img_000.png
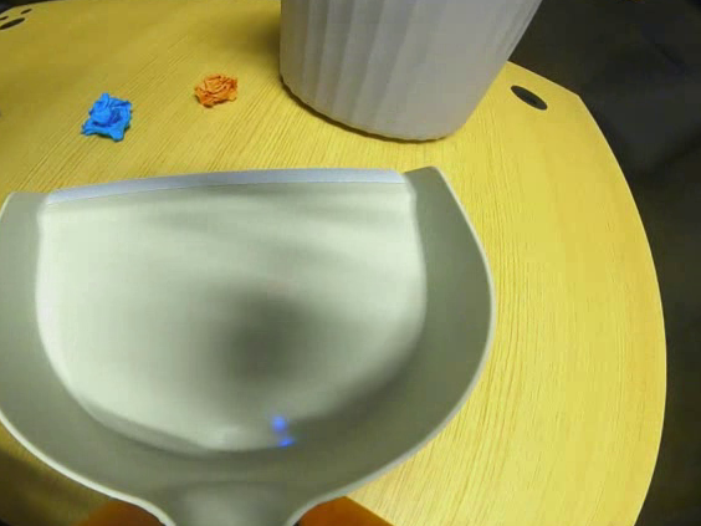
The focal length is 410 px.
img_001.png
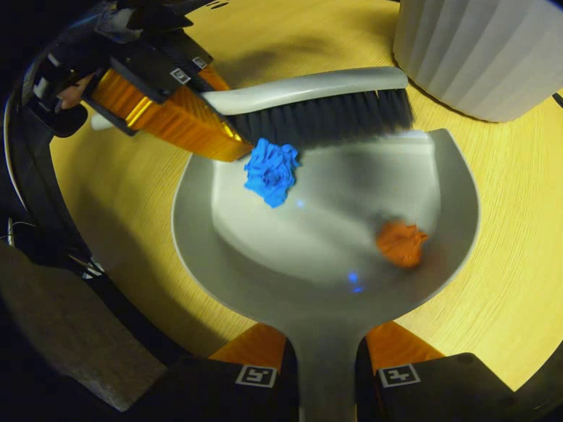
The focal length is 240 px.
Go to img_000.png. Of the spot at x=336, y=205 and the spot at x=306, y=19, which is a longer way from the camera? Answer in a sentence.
The spot at x=306, y=19 is more distant.

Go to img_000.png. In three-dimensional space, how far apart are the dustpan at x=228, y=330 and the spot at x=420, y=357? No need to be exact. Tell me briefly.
Roughly 3 inches in a straight line.

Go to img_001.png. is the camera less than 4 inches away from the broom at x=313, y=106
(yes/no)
No.

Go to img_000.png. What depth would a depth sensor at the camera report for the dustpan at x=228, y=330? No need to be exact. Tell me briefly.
About 6 inches from the camera.

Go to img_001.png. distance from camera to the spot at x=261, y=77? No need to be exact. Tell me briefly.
10 inches or so.

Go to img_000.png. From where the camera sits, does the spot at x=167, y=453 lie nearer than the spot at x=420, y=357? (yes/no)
Yes.

